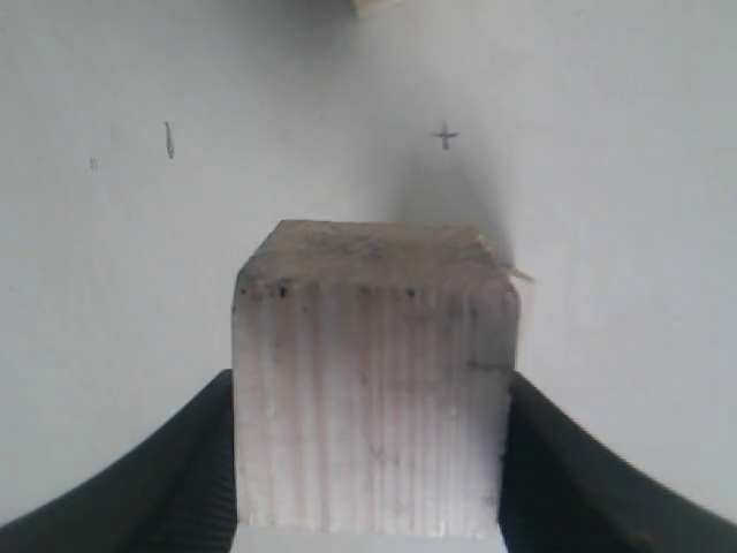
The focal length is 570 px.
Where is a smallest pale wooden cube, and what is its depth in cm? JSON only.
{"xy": [374, 331], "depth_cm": 8.9}
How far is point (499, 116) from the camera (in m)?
0.206
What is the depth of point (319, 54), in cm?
21.0
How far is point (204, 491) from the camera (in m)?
0.086
